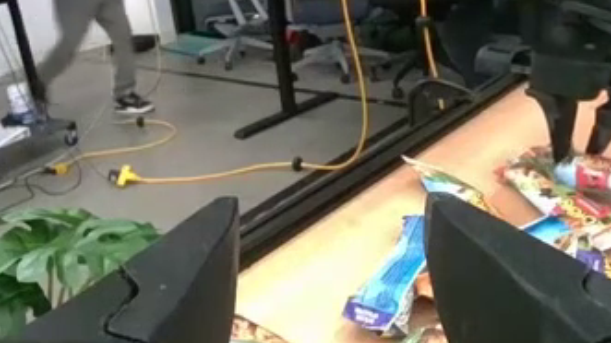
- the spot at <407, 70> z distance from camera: 11.7 ft
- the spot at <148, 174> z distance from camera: 9.5 ft
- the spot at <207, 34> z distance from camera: 17.2 ft
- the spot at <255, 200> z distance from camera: 8.3 ft
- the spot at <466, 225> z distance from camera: 0.3 ft
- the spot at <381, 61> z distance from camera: 12.2 ft
